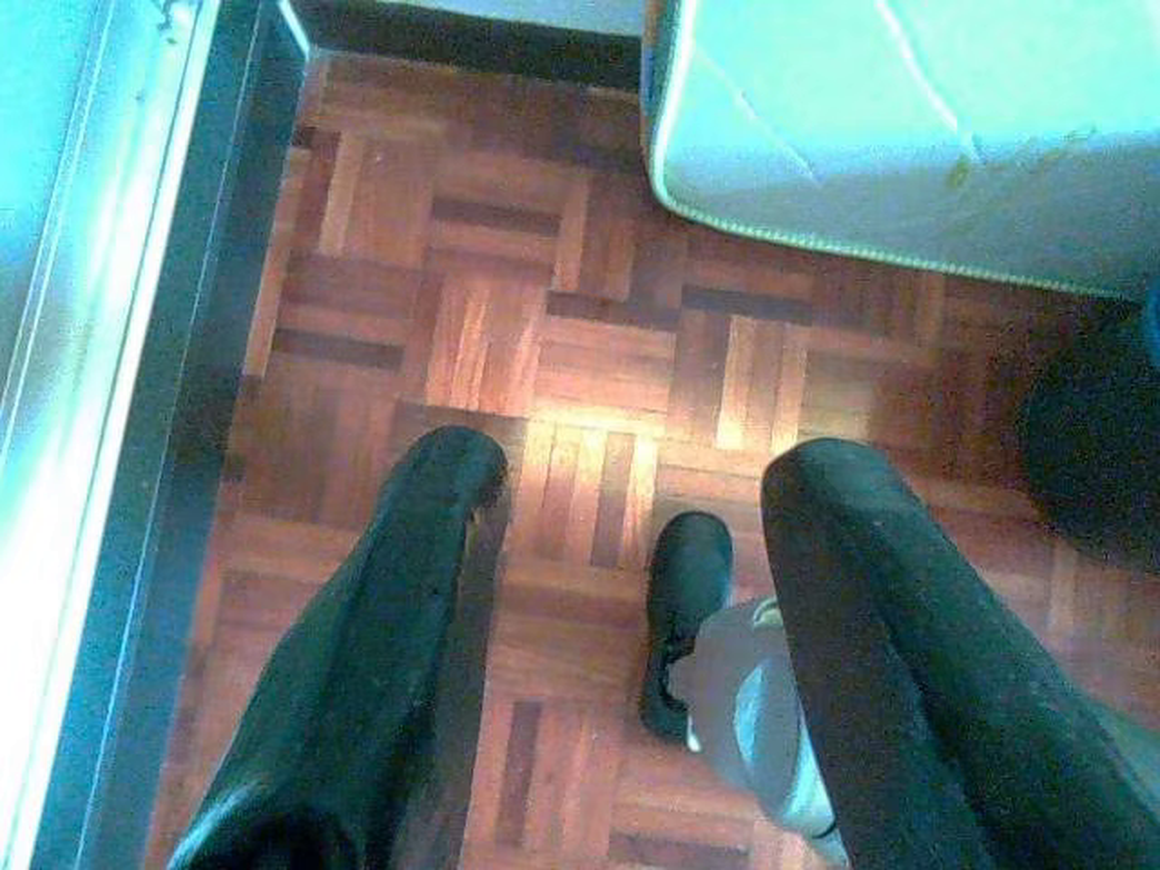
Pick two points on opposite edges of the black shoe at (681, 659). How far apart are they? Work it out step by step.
True span ≈ 19.1 cm
Opposite edges: (673, 739), (698, 514)
Span in the image = √((698 − 673)² + (739 − 514)²) = 226 px
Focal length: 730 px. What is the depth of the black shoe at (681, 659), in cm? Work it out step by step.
Depth = focal length × true span ÷ span in the image = 730 × 19.1 ÷ 226 = 61.7 cm
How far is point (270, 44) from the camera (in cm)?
64.3
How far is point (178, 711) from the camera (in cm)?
61.1
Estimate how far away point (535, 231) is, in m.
0.669
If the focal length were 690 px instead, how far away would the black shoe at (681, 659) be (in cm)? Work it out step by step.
Depth = focal length × true span ÷ span in the image = 690 × 19.1 ÷ 226 = 58.3 cm
